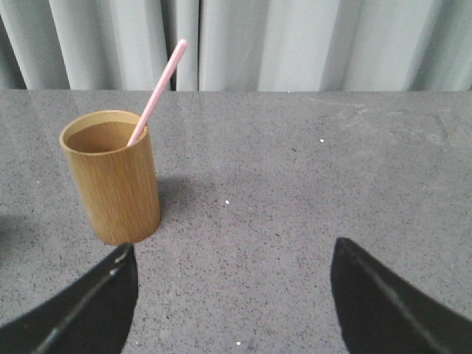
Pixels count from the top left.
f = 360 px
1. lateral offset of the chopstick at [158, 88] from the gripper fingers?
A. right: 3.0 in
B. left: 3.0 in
B.
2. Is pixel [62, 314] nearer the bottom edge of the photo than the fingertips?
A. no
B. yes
B.
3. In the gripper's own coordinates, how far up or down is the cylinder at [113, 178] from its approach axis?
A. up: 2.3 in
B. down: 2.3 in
B.
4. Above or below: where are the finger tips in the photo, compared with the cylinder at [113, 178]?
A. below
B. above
A.
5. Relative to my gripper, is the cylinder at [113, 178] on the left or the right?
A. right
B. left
B.
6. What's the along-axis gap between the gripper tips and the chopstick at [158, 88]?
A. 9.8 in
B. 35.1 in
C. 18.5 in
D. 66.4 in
A.
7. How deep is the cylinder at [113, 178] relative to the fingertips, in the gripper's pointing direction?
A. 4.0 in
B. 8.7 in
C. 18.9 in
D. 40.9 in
B.
